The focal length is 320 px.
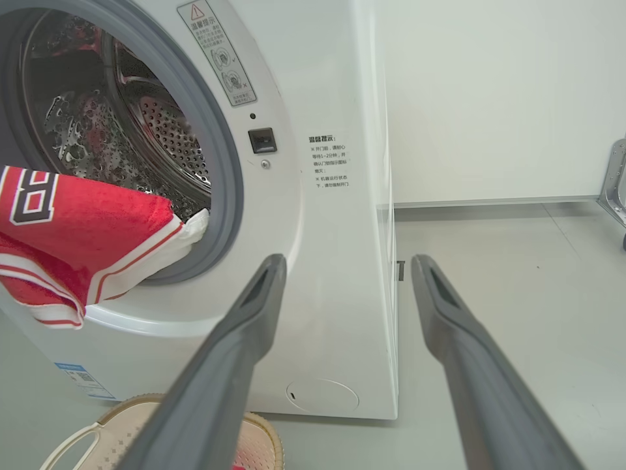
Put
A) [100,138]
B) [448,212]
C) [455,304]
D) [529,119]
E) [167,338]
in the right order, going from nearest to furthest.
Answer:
[455,304], [167,338], [100,138], [529,119], [448,212]

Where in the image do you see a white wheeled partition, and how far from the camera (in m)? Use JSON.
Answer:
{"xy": [506, 98], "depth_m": 0.716}

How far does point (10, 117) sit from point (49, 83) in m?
0.11

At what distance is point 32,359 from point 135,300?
1.939 feet

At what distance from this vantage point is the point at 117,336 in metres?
0.46

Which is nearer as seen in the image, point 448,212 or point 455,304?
point 455,304

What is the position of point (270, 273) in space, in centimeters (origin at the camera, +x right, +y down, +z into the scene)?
(-1.3, 1.2, 9.9)

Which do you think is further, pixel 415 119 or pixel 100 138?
pixel 415 119

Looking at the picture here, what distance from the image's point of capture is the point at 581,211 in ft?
2.87

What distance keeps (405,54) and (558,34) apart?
0.31 meters

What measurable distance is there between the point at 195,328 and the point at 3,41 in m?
0.37

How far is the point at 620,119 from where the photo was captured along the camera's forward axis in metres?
0.68

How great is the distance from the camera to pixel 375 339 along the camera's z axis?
36.9 centimetres

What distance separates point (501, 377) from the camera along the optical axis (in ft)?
0.20

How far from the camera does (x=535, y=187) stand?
81.7 centimetres

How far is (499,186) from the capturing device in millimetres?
841

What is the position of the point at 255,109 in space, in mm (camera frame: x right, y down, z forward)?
(-47, -102, 274)

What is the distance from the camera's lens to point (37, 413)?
24.89 inches
